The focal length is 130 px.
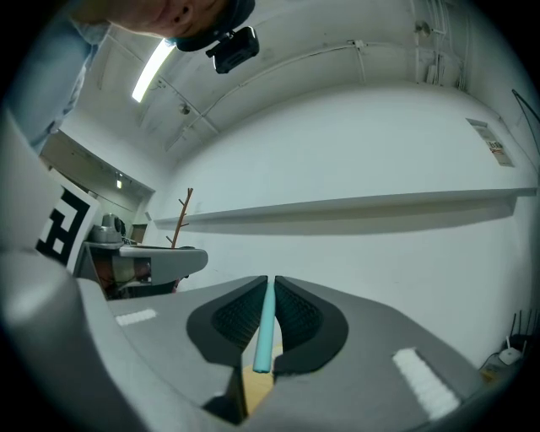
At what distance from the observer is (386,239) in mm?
523

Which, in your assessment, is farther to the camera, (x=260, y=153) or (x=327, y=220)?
(x=260, y=153)

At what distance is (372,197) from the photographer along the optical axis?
525 mm

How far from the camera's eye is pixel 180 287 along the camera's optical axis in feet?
3.70

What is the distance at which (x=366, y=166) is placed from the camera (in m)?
0.58

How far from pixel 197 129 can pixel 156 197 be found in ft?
5.62

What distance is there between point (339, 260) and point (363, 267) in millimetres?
128

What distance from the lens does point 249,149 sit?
1.17 m

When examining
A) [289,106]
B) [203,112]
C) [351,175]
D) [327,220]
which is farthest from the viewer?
[203,112]

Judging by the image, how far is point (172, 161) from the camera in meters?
2.59

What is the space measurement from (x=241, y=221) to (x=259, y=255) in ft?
1.09

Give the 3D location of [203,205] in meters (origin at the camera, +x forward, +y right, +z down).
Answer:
(1.172, -0.662, -0.082)

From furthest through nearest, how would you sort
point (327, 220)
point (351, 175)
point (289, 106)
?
point (289, 106)
point (327, 220)
point (351, 175)

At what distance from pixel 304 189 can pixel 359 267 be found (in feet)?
1.70

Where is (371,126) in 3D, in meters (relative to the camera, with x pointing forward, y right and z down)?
(0.644, 0.704, -0.612)

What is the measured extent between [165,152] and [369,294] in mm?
4075

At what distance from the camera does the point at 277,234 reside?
0.84 metres

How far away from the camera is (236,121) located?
1.72 metres

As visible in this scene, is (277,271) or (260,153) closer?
(277,271)

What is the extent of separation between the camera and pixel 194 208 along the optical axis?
1.25m

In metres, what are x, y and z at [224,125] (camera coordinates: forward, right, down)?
(1.794, -0.760, -1.465)

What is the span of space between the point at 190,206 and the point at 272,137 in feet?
3.82
